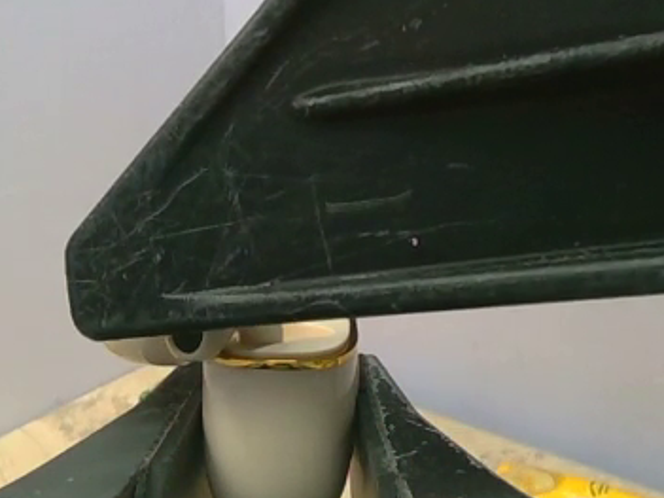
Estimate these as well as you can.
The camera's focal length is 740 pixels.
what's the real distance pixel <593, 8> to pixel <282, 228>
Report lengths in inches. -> approx 1.6 inches
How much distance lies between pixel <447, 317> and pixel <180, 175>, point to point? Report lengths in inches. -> roughly 28.4 inches
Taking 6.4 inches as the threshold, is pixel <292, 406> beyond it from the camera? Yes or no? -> No
